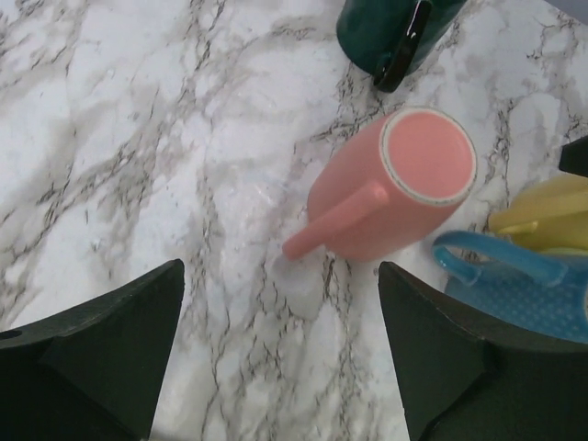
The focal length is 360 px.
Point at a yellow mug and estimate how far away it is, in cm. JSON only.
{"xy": [546, 218], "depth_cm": 25.1}
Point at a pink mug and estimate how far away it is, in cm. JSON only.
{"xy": [401, 176], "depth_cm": 18.1}
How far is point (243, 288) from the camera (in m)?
0.251
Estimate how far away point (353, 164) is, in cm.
20.0
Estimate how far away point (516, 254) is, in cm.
21.4
